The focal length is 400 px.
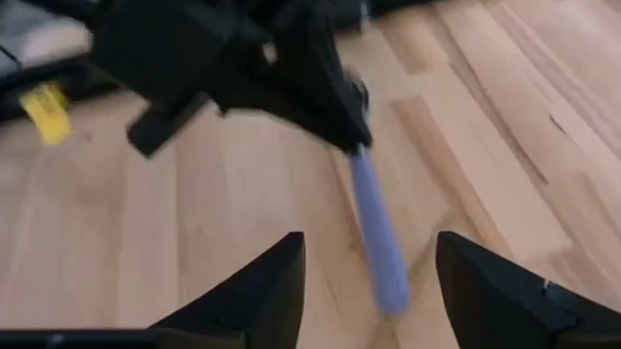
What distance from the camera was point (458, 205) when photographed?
28.9 centimetres

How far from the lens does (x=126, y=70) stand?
145 mm

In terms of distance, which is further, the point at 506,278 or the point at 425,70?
the point at 425,70

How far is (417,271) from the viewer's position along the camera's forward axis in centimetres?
26.7

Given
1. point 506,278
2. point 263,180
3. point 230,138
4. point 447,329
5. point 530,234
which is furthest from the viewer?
point 230,138

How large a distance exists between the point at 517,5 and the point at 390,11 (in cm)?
13.5

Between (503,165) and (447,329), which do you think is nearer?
(447,329)

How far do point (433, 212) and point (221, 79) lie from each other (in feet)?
0.587

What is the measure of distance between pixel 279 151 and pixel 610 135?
0.886 feet

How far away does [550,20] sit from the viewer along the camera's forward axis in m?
0.388

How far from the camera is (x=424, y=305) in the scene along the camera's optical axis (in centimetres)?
25.3

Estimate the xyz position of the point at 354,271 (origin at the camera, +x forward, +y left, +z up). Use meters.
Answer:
(0.276, -0.031, -0.068)

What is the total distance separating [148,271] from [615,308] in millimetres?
317

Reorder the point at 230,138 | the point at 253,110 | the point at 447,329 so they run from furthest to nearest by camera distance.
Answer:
the point at 230,138 > the point at 447,329 > the point at 253,110

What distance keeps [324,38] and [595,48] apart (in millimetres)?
313

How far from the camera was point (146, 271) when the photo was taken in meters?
0.310

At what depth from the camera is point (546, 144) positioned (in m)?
0.305

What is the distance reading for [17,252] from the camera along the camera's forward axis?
346mm

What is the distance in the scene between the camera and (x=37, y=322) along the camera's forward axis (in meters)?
0.303

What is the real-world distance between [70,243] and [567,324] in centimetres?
36.8

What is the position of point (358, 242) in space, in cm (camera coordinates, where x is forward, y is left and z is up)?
(28.9, -3.5, -4.9)

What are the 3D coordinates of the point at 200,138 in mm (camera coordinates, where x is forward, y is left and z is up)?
(383, 102, 33)

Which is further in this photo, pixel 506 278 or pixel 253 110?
pixel 253 110
